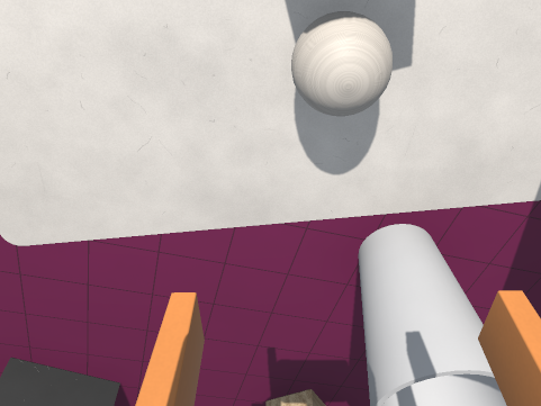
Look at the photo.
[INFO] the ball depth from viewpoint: 0.167 m
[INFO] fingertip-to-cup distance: 0.114 m
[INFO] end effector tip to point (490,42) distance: 0.165 m
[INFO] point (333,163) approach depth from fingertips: 0.142 m
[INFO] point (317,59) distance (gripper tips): 0.105 m
